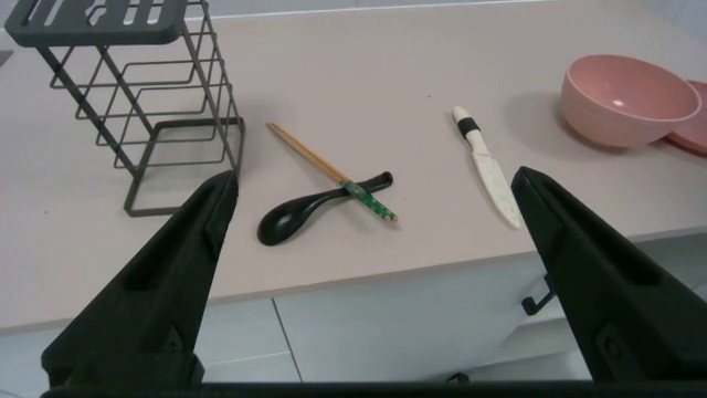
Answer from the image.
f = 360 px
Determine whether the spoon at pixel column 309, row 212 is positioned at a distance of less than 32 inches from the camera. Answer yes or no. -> Yes
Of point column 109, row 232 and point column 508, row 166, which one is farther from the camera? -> point column 508, row 166
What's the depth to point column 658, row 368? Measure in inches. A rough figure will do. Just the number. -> 3
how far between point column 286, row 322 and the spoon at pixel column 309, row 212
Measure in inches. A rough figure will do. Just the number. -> 6
